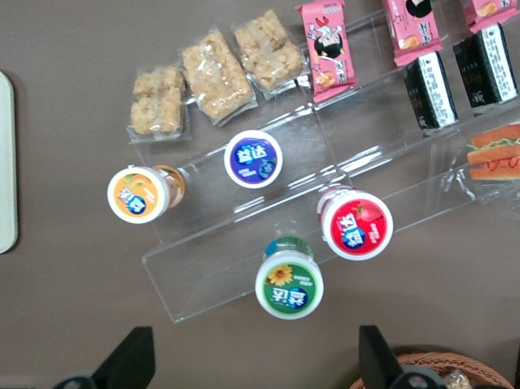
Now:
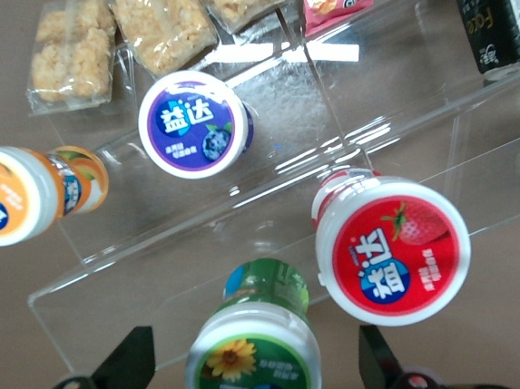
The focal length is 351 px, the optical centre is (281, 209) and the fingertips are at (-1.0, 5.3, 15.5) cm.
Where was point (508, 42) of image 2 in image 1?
[430, 117]
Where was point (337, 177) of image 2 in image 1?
[331, 190]
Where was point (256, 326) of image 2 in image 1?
[293, 259]
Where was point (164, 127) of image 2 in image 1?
[238, 159]
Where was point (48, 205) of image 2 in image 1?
[166, 201]
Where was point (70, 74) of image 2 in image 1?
[158, 118]
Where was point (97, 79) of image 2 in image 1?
[175, 121]
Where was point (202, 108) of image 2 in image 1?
[261, 150]
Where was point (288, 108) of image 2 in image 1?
[302, 146]
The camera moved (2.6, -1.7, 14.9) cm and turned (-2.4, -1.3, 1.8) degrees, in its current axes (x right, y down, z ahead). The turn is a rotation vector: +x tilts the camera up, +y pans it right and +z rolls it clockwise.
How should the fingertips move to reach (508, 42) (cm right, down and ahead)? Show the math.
Match in image 1: (430, 117)
Lens distortion: small
Without the rotation = (430, 117) rotated by (2.4, 1.3, -1.8) degrees = (438, 95)
Parallax in x = 438 - 508 = -70 px
Pixels from centre = 438 - 281 = 157 px
Depth = (focal length · move right - pixels from centre · move ahead) / parallax = (351 · 2.6 - 157 · 14.9) / (-70) = (912.6 - 2339.3) / (-70) = -1426.7 / (-70) = 20.4 cm
Right of the camera ≈ 13.4 cm
Down from the camera ≈ -9.9 cm
From the fingertips = (right, down, depth) - fingertips = (13.4, -9.9, 20.4) - (-1.0, 5.3, 15.5) = (14.4, -15.2, 4.9) cm
Between the fingers? no
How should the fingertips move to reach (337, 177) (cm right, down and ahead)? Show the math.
Match in image 1: (331, 190)
Lens distortion: small
Without the rotation = (331, 190) rotated by (2.4, 1.3, -1.8) degrees = (338, 173)
Parallax in y = 173 - 177 = -4 px, too small to triangulate
Depth ≈ 19.3 cm
Right of the camera = (x - centre x) · depth / focal length = (337 - 281) · 19.3 / 351 = 3.1 cm
Down from the camera = (y - centre y) · depth / focal length = (177 - 209) · 19.3 / 351 = -1.8 cm
From the fingertips = (right, down, depth) - fingertips = (3.1, -1.8, 19.3) - (-1.0, 5.3, 15.5) = (4.1, -7.1, 3.8) cm
Between the fingers? no
